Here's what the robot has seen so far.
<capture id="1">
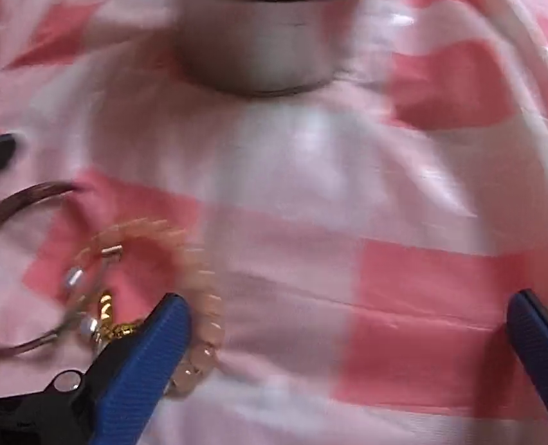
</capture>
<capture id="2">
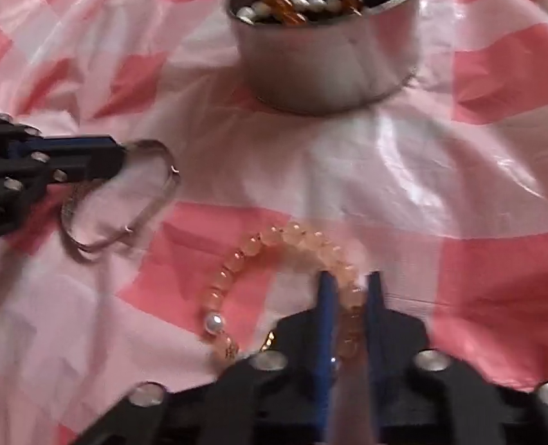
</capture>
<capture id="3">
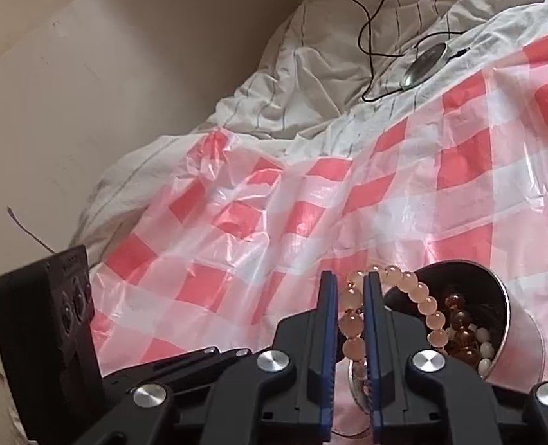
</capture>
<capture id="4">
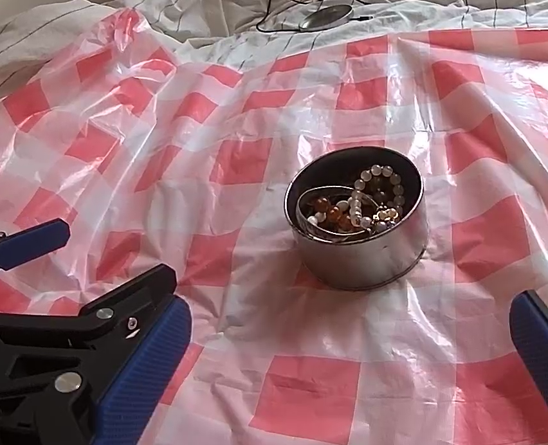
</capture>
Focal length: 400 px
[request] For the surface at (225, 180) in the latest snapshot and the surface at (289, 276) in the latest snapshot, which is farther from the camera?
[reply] Probably the surface at (225, 180) in the latest snapshot.
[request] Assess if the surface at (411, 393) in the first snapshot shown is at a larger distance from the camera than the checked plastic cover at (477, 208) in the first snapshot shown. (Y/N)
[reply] N
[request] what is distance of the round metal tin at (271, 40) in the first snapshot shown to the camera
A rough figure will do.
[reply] 6 inches or so.
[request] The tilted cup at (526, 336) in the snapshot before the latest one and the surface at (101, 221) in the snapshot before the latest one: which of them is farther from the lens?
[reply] The surface at (101, 221) in the snapshot before the latest one sits farther back.
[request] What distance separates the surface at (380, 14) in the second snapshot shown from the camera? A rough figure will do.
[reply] I'd say 5 inches.
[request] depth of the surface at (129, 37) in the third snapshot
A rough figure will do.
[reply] It's about 35 inches away.
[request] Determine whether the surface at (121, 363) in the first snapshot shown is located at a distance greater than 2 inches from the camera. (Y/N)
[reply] Y
